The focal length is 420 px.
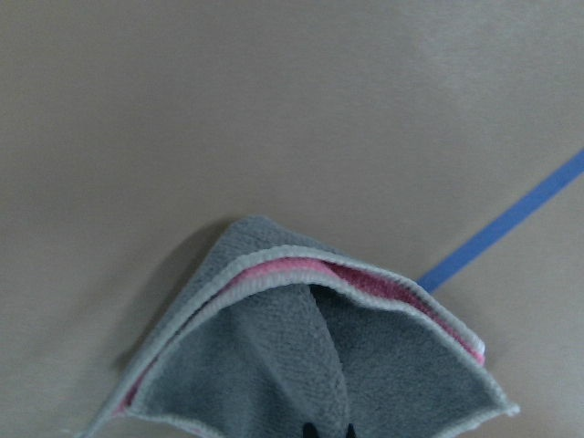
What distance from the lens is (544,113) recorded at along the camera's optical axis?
188 mm

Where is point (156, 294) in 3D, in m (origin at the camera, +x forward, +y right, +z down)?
(0.176, -0.057, 0.032)

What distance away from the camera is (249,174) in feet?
0.564

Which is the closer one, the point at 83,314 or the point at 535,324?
the point at 83,314

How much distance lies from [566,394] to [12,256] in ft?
0.906

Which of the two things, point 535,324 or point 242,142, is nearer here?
point 242,142

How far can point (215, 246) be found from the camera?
16.3cm

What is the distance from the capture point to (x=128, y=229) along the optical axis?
0.169 m

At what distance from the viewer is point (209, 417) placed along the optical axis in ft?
0.570

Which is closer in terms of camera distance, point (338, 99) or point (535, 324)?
point (338, 99)

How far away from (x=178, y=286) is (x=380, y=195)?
0.094 m

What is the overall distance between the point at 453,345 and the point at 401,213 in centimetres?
6.0

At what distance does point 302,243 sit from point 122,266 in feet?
0.242

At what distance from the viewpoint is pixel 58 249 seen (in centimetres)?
16.6

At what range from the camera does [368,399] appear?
0.584 ft

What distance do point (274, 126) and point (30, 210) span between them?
99 mm

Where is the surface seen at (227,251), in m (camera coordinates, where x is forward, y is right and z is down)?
(0.160, -0.025, 0.013)

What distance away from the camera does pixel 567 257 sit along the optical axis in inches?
8.15

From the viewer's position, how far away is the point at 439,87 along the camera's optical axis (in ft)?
0.582

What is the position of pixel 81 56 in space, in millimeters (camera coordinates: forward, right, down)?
(153, -77, -59)

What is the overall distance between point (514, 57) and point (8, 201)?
0.213 meters
